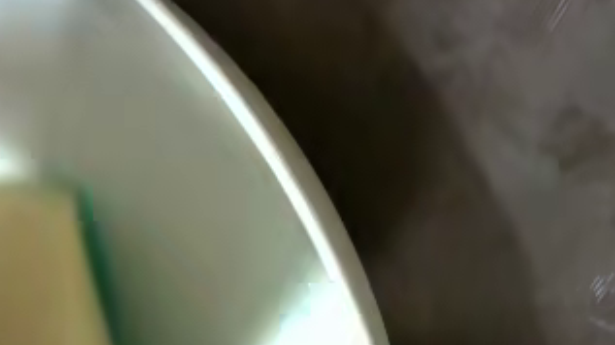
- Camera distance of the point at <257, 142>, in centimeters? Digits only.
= 9.2
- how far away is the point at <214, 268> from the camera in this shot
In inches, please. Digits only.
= 4.1
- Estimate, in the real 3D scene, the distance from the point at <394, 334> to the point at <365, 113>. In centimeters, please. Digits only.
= 3.3
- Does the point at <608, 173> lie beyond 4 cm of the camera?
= Yes.
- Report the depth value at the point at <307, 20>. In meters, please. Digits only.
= 0.089
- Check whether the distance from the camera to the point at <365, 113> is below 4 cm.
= No.
